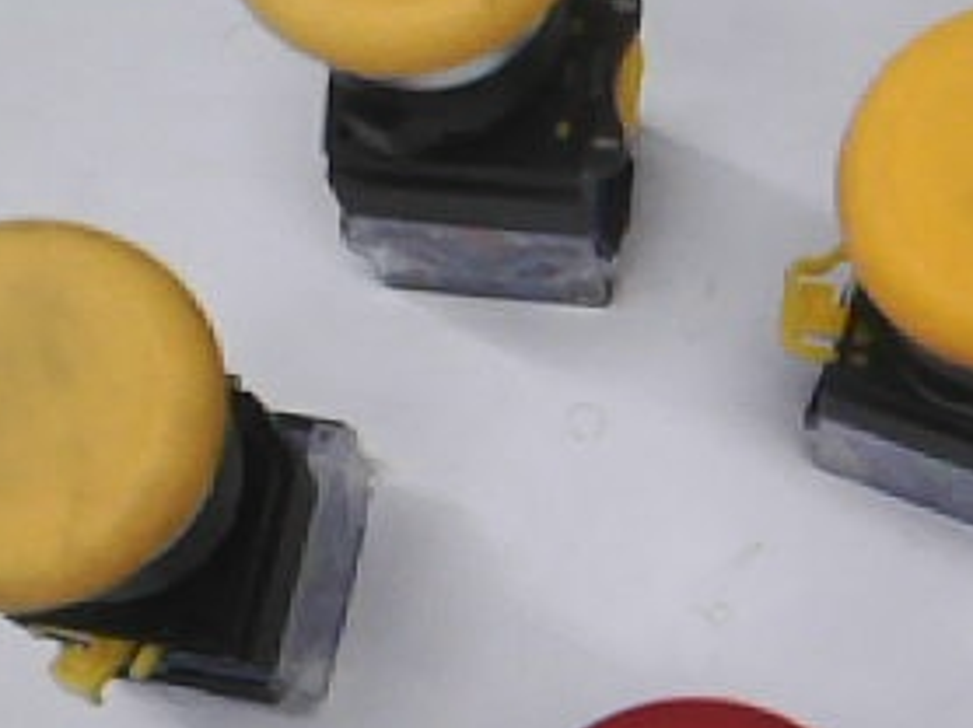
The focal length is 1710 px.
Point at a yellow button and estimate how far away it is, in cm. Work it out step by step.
Location: (22, 400)
Opposite edges: (22, 222), (22, 610)
Size in the image = 610 - 222 = 388 px
Physical size ≈ 3.8 cm
Depth = focal length × physical size / size in the image = 1710 × 3.8 / 388 = 16.7 cm
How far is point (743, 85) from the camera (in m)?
0.251
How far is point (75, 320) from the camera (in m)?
0.163
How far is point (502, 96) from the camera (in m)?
0.194
